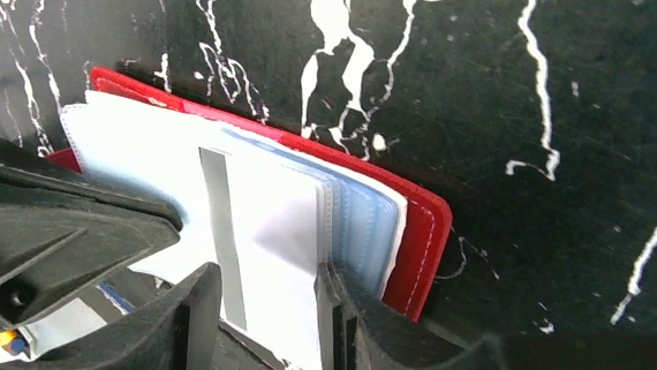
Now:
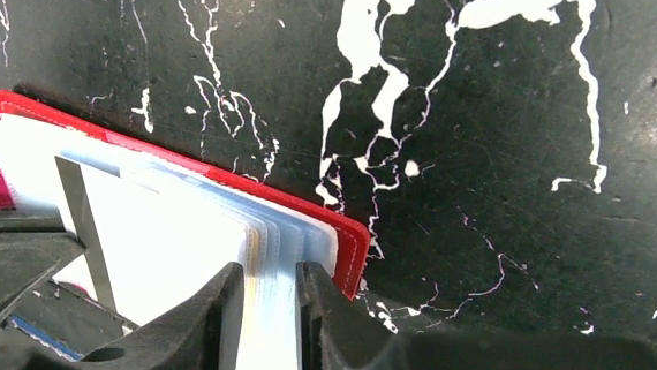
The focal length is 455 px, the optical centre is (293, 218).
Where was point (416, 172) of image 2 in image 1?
[383, 146]
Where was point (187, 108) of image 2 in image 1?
[196, 74]
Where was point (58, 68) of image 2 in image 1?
[101, 33]
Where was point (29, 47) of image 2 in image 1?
[80, 14]
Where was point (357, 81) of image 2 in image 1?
[330, 52]
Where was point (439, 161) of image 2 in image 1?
[403, 137]
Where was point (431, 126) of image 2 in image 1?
[395, 99]
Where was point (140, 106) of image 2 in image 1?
[160, 70]
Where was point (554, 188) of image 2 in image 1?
[509, 172]
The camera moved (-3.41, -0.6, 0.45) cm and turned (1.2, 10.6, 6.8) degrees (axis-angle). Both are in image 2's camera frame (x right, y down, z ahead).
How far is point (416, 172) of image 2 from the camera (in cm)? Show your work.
Same point in image 1: (383, 146)
Lens distortion: small
Without the rotation = (383, 146) rotated by (-1.2, -10.6, -6.8) degrees = (289, 152)
Parallax in x = 289 - 416 = -127 px
Pixels from centre = 289 - 293 = -4 px
Depth = (focal length · move right - pixels from centre · move ahead) / parallax = (455 · (-3.41) - (-4) · 0.45) / (-127) = (-1551.55 - (-1.8)) / (-127) = -1549.75 / (-127) = 12.2 cm
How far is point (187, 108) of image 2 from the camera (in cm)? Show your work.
Same point in image 1: (196, 74)
Lens distortion: small
Without the rotation = (196, 74) rotated by (-1.2, -10.6, -6.8) degrees = (87, 94)
Parallax in x = 87 - 187 = -100 px
Pixels from centre = 87 - 293 = -206 px
Depth = (focal length · move right - pixels from centre · move ahead) / parallax = (455 · (-3.41) - (-206) · 0.45) / (-100) = (-1551.55 - (-92.7)) / (-100) = -1458.85 / (-100) = 14.6 cm
